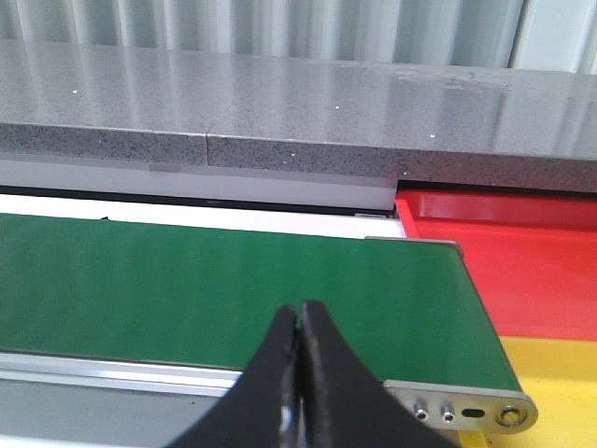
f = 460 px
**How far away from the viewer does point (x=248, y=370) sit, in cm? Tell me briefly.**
The estimated depth of point (x=248, y=370) from the camera is 8.4 cm.

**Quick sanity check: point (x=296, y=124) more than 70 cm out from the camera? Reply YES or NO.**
NO.

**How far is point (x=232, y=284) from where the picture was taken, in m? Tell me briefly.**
Measured from the camera, point (x=232, y=284) is 0.314 m away.

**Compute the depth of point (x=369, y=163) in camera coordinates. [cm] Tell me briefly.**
Along the camera's viewing axis, point (x=369, y=163) is 51.6 cm out.

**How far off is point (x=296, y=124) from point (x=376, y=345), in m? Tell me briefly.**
The direct distance between point (x=376, y=345) and point (x=296, y=124) works out to 0.355 m.

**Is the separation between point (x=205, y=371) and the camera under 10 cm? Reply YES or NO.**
NO.

